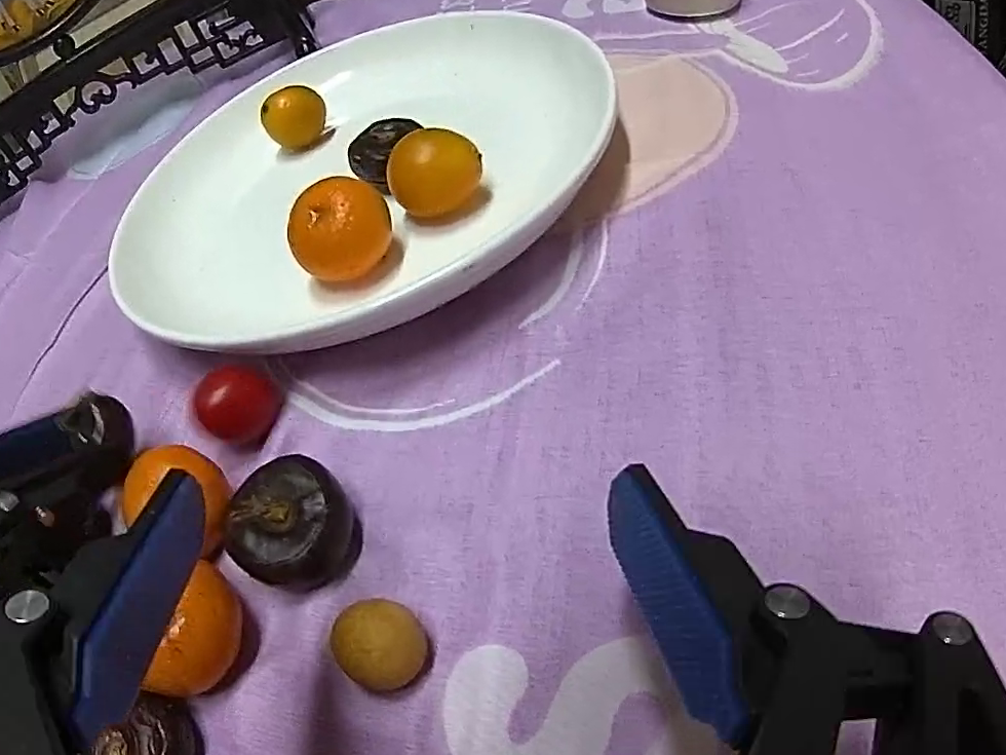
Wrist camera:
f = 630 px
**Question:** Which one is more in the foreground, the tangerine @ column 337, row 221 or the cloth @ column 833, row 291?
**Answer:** the cloth

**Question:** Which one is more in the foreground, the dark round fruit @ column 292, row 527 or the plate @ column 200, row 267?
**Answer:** the dark round fruit

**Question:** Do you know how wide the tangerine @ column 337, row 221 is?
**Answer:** roughly 4.0 centimeters

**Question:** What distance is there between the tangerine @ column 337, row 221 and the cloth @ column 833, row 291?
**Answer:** roughly 17.8 centimeters

